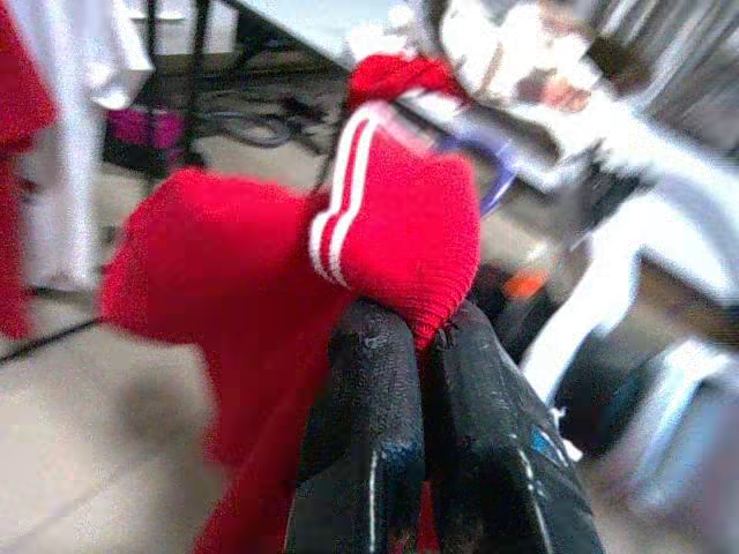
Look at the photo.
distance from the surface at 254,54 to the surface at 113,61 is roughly 0.38 m
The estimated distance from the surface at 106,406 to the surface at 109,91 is 0.58 m.
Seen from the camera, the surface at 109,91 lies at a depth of 0.66 m.
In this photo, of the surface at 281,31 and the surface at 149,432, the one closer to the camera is the surface at 281,31.
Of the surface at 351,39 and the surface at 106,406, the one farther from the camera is the surface at 106,406.
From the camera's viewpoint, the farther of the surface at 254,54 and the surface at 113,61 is the surface at 254,54.
